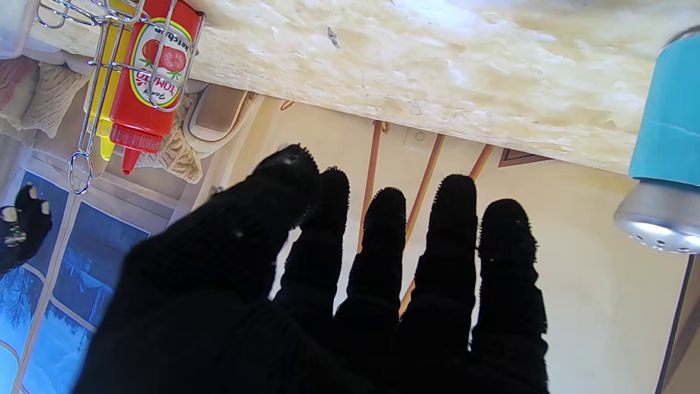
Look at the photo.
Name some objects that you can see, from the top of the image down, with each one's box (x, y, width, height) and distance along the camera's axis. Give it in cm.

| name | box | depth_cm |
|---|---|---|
| red ketchup bottle | [110, 0, 90, 175] | 26.0 |
| beige knit pillow | [21, 63, 68, 75] | 78.3 |
| beige knit pillow | [136, 94, 67, 89] | 57.7 |

